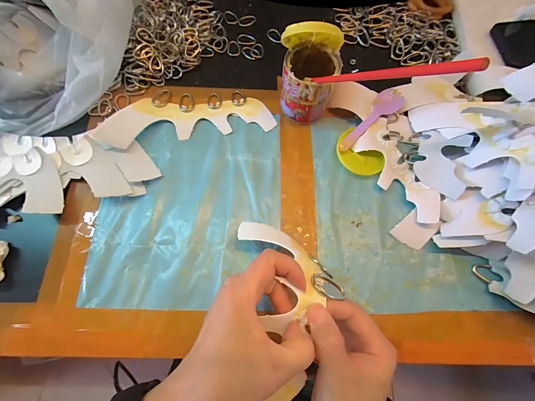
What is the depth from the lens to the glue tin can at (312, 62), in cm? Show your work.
Edges: (311, 21), (310, 123)
Physical span across the line of sight ≈ 12.2 cm
Apparent span = √((311 − 310)² + (123 − 21)²) = 102 px
Focal length ≈ 250 px
Distance from the camera = focal length × physical span / apparent span = 250 × 12.2 / 102 = 29.9 cm
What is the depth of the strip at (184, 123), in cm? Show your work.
Edges: (89, 134), (270, 111)
Physical span across the line of sight ≈ 23.6 cm
Apparent span = √((270 − 89)² + (134 − 111)²) = 182 px
Distance from the camera = focal length × physical span / apparent span = 250 × 23.6 / 182 = 32.4 cm
